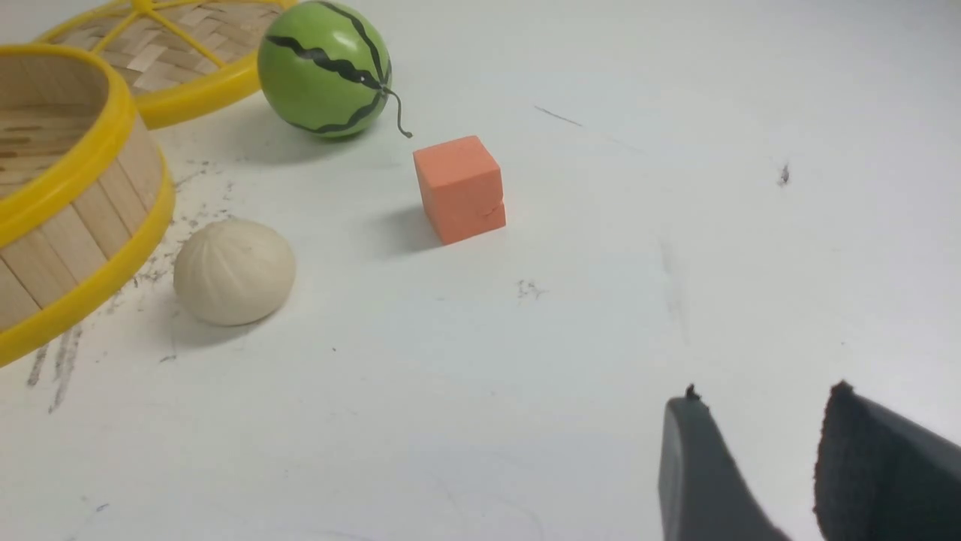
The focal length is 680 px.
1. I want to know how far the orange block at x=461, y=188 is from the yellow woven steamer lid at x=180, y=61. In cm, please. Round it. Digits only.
27
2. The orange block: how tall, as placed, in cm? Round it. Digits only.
4
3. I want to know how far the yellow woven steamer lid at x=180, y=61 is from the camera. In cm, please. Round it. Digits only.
47
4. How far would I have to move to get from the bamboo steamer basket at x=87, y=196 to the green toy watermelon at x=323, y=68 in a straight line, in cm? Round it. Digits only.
14
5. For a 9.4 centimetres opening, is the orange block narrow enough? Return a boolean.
true
